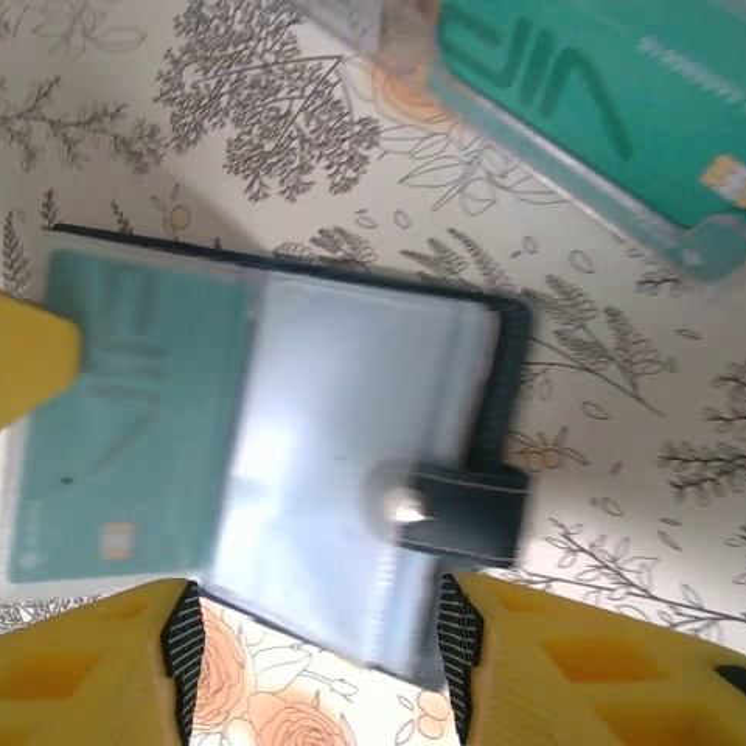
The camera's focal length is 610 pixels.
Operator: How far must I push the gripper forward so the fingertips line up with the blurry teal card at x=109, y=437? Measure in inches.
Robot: 2.7
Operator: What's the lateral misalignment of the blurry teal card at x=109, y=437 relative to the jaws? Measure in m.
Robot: 0.054 to the left
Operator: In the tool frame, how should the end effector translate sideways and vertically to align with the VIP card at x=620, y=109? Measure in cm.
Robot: 5.9 to the right / 6.9 up
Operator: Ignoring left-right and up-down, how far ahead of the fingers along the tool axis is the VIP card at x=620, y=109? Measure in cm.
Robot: 5.7
